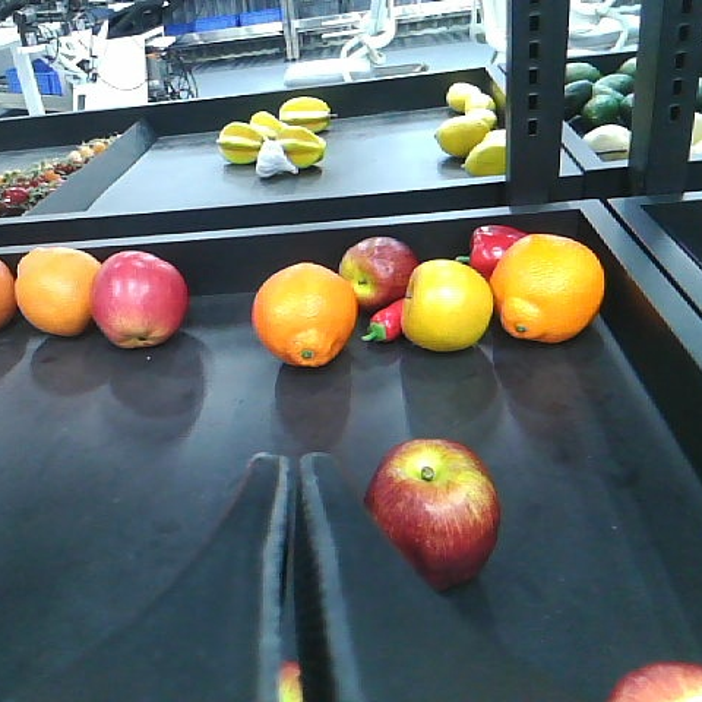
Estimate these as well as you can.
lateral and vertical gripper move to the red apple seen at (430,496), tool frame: Right: 8 cm / down: 16 cm.
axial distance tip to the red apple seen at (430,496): 23 cm.
